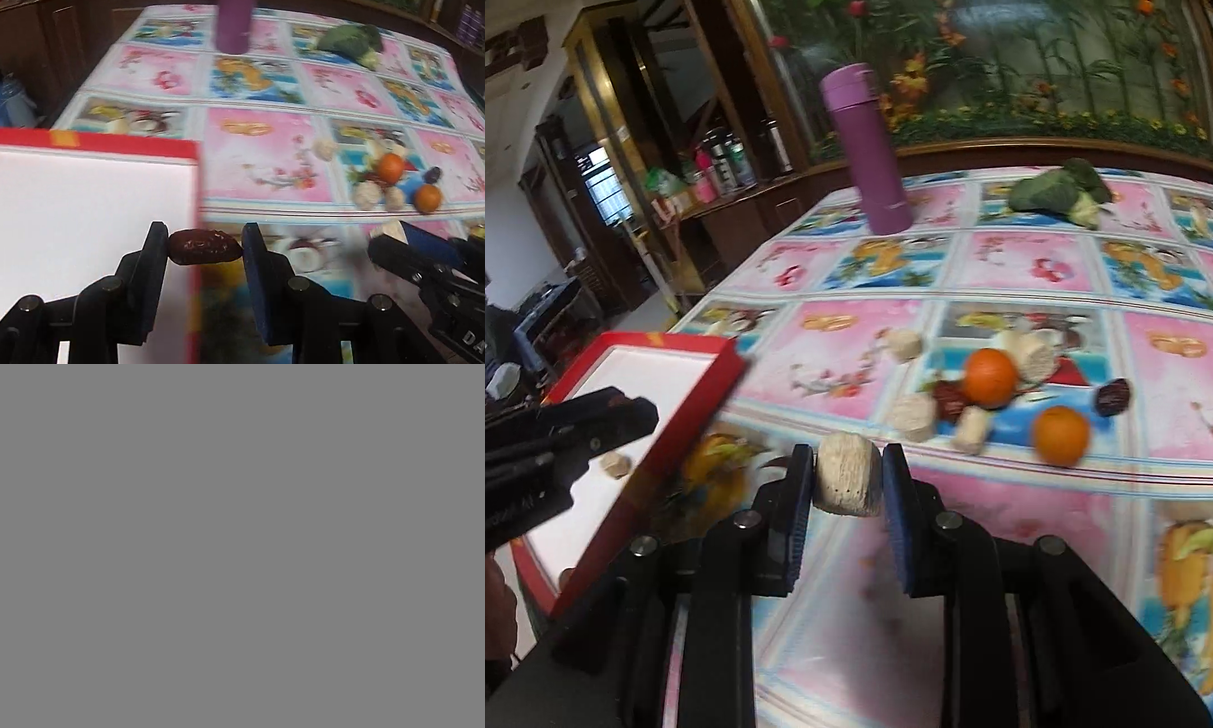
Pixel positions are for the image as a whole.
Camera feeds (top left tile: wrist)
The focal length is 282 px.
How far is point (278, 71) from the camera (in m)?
0.397
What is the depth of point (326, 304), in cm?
6.5
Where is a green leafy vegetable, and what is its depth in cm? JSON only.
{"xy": [351, 43], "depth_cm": 42.4}
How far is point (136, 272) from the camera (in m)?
0.084
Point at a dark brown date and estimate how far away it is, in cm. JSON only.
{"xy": [204, 247], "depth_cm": 11.1}
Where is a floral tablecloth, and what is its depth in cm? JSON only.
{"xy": [253, 159], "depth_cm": 26.7}
